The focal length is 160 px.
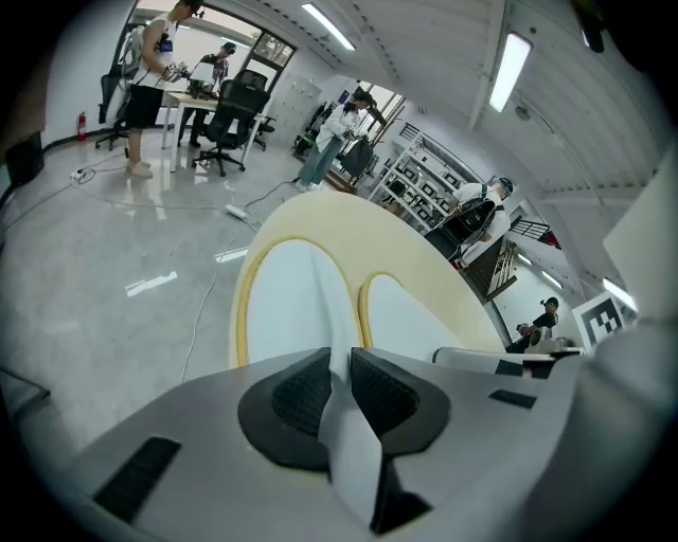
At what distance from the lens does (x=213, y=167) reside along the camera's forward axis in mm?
1475

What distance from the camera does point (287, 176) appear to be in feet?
7.701

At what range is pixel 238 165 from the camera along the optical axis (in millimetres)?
1806

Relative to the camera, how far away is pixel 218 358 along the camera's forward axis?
57.7 centimetres

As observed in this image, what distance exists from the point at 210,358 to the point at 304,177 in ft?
7.318

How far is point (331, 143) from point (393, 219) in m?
1.824

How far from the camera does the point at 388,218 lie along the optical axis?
23.36 inches

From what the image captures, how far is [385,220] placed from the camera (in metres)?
0.547

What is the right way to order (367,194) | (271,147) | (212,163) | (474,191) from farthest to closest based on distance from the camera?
(367,194)
(271,147)
(212,163)
(474,191)

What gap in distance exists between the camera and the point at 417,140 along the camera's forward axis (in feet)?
7.807

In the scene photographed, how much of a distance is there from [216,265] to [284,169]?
2.376 metres

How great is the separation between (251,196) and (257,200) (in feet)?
0.318

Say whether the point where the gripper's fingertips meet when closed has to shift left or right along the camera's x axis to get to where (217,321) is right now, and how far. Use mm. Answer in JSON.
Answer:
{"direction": "left", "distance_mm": 641}

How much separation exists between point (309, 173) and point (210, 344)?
215.6 centimetres

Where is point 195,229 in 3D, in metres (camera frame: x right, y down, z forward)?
(-1.059, -0.291, 0.907)

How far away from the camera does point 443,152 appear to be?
2234 millimetres

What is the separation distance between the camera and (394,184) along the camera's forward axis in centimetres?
298.6

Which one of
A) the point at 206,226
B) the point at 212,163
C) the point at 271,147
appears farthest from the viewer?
the point at 271,147

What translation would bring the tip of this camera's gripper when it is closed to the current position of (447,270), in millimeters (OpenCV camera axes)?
(464, -48, 529)

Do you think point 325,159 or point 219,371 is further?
point 325,159

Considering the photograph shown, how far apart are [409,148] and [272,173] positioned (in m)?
2.436

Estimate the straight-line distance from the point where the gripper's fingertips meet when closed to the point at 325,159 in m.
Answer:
2.340

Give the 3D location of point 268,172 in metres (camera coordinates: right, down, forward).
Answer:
(-1.122, -1.498, 2.119)

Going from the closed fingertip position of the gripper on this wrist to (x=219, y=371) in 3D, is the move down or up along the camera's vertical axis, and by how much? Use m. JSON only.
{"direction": "down", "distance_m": 0.409}

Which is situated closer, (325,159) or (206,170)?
(206,170)

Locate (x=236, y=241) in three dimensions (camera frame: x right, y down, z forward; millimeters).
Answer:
(-776, -203, 1056)

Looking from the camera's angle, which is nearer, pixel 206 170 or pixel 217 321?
pixel 217 321
